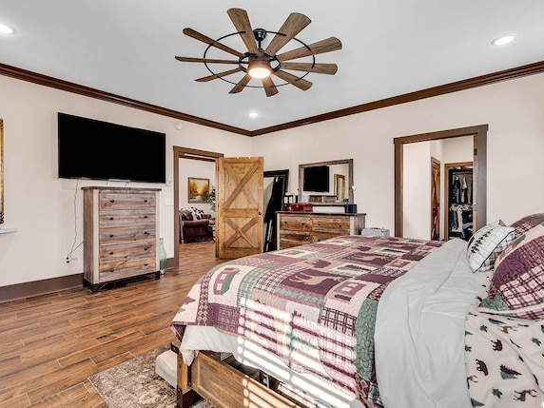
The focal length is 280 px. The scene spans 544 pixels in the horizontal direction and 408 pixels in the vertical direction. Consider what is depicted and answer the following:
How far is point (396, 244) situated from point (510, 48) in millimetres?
2419

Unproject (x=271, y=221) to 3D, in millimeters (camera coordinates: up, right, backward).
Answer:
(-372, -18, -6033)

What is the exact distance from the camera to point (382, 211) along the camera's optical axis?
4345 millimetres

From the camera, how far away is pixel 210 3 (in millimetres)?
2156

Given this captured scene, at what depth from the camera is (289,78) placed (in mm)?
2743

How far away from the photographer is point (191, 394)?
5.03 ft

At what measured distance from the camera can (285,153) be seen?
5630 mm

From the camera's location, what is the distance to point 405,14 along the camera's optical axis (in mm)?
2319

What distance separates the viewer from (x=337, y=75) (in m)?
3.44

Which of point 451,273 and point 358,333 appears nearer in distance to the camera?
point 358,333

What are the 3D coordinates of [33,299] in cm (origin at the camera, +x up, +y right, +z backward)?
(-113, -283, -322)

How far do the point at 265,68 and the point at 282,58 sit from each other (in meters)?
0.16

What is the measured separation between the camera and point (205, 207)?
9547 millimetres

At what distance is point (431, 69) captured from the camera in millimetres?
3320

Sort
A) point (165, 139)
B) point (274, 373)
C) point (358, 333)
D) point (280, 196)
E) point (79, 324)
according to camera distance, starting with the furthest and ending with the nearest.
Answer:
1. point (280, 196)
2. point (165, 139)
3. point (79, 324)
4. point (274, 373)
5. point (358, 333)

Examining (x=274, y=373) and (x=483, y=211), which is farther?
(x=483, y=211)

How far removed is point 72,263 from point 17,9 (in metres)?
2.85

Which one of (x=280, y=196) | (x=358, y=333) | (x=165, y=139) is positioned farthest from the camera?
(x=280, y=196)

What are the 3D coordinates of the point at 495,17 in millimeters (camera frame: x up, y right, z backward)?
(1566, 1877, -2376)

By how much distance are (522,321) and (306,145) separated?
4.60 meters

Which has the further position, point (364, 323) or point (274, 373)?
point (274, 373)

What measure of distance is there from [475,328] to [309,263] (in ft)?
2.73

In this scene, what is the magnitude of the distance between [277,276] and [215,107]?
3.89 metres
